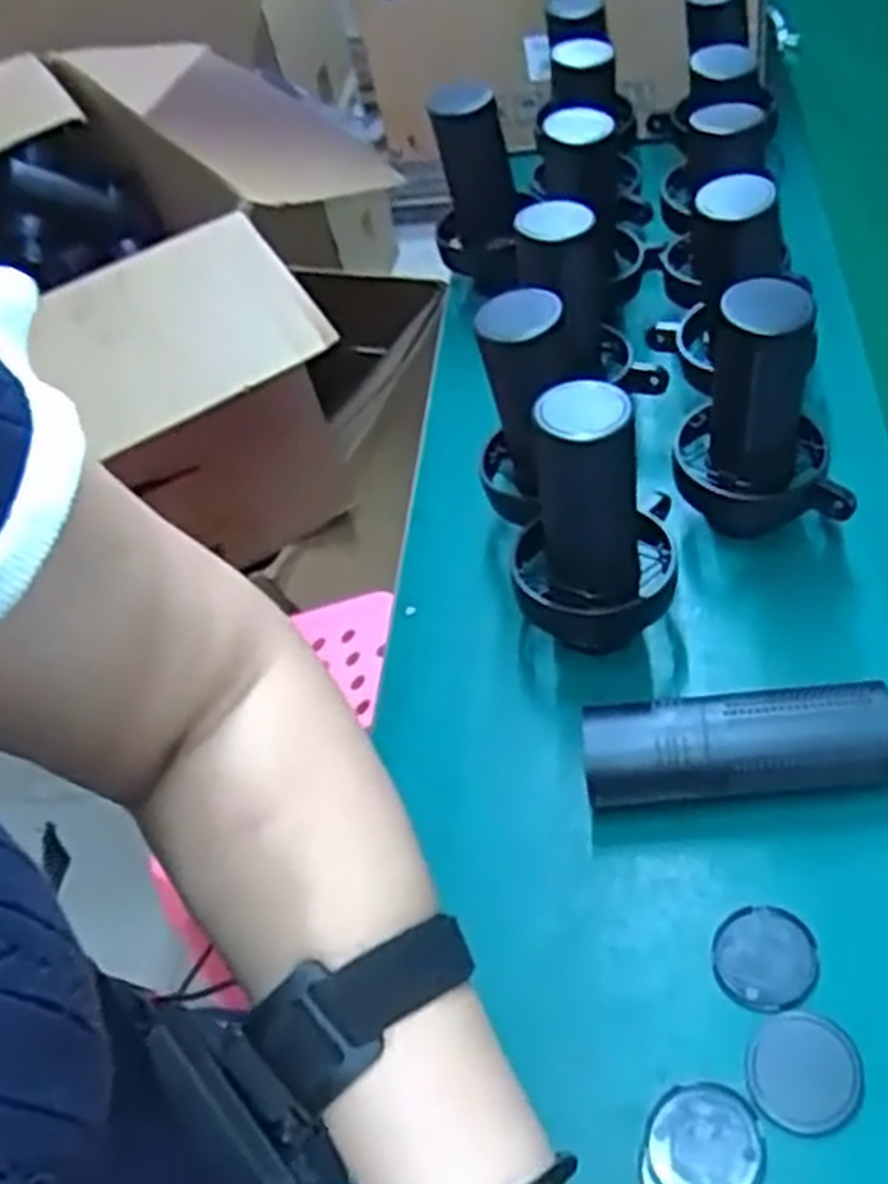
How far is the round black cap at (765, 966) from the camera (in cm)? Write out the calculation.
Edge pixels: (711, 960), (820, 960)
Physical size ≈ 5.3 cm
Size in pixels = 820 - 711 = 109 px
Focal length ≈ 1030 px
Depth = focal length · physical size / size in pixels = 1030 · 5.3 / 109 = 50.1 cm
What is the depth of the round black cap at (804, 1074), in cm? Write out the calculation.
Edge pixels: (804, 1011), (804, 1138)
Physical size ≈ 5.8 cm
Size in pixels = 1138 - 1011 = 127 px
Depth = focal length · physical size / size in pixels = 1030 · 5.8 / 127 = 47.0 cm
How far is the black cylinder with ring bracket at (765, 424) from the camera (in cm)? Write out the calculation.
Edge pixels: (764, 277), (764, 536)
Physical size ≈ 16.2 cm
Size in pixels = 536 - 277 = 259 px
Depth = focal length · physical size / size in pixels = 1030 · 16.2 / 259 = 64.4 cm
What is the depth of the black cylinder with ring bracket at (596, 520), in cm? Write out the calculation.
Edge pixels: (595, 380), (593, 655)
Physical size ≈ 16.1 cm
Size in pixels = √((595 - 593)² + (655 - 380)²) = 275 px
Depth = focal length · physical size / size in pixels = 1030 · 16.1 / 275 = 60.3 cm
